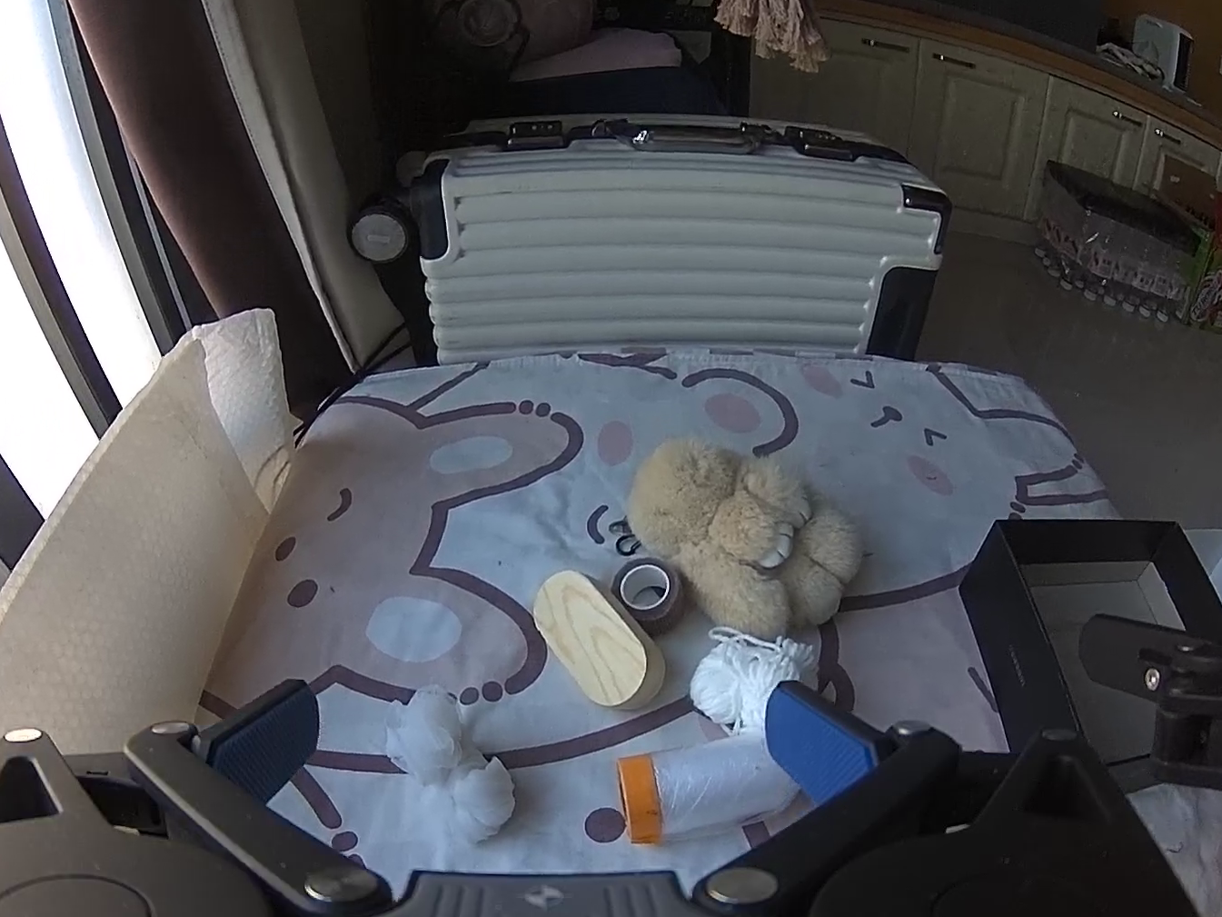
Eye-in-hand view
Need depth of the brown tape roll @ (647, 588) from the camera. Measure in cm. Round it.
41 cm.
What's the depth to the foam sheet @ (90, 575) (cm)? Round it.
33 cm.
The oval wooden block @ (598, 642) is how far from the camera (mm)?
371 mm.
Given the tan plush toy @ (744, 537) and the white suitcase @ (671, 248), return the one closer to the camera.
The tan plush toy.
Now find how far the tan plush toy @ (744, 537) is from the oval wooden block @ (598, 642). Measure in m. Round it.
0.10 m.
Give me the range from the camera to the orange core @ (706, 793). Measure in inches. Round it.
12 in.
